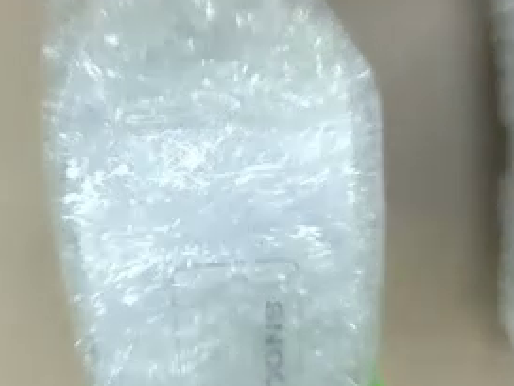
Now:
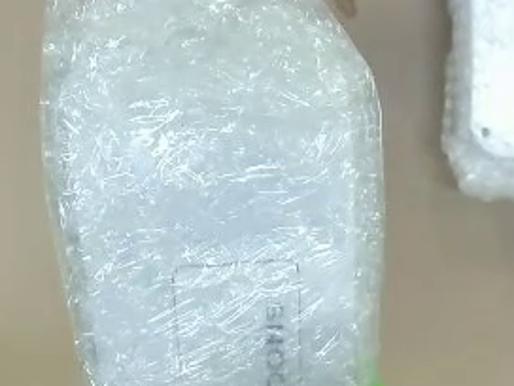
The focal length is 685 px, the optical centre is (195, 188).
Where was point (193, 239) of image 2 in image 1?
moved
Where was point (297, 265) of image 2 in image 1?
moved
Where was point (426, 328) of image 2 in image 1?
out of view
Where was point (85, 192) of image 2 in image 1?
moved
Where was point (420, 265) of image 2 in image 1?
out of view
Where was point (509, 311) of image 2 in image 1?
out of view
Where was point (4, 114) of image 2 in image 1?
out of view
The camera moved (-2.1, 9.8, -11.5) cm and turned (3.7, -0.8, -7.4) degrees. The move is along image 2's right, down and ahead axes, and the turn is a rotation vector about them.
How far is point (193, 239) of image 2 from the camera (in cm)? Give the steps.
Match in image 1: it moved, so can't triangulate
Estimated depth ~ 10.7 cm
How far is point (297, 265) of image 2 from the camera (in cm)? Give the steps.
Match in image 1: it moved, so can't triangulate
Estimated depth ~ 10.7 cm
